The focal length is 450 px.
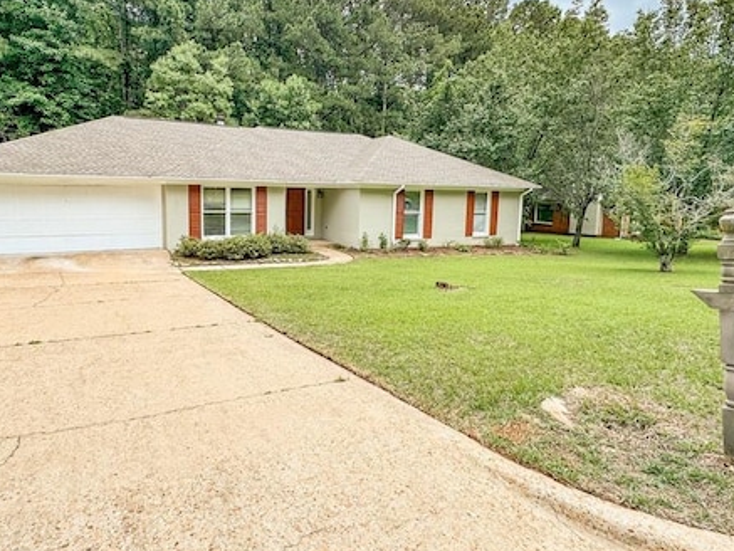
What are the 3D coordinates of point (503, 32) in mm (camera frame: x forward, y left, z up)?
(28204, -8300, 15218)

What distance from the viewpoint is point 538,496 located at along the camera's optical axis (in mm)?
2850

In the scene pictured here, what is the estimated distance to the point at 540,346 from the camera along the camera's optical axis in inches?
216

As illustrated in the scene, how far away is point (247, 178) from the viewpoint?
1284cm

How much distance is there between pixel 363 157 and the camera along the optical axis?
16.6m

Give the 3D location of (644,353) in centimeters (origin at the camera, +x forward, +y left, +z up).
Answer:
(550, -300, -82)

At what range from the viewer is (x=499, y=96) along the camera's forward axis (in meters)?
20.6

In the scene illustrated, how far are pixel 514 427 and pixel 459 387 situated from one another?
0.72 meters

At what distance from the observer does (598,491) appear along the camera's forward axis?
2.90m

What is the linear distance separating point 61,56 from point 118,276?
16866 mm

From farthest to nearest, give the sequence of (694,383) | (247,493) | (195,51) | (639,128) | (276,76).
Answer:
(276,76) → (195,51) → (639,128) → (694,383) → (247,493)

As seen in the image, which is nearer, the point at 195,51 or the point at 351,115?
the point at 195,51

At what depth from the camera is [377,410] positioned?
3.78m

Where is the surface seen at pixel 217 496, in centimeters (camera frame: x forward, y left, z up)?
(260, 87, -124)

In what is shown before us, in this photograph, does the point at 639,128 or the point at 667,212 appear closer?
the point at 667,212

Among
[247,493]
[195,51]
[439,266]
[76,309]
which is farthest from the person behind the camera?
[195,51]

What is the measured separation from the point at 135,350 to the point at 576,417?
14.2ft

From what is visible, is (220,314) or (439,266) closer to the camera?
(220,314)

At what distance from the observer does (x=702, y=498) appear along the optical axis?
2910 mm

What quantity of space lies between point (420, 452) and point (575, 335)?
11.9ft

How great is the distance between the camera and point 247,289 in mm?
8090

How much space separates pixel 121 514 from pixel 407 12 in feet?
113

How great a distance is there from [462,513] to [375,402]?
1382mm
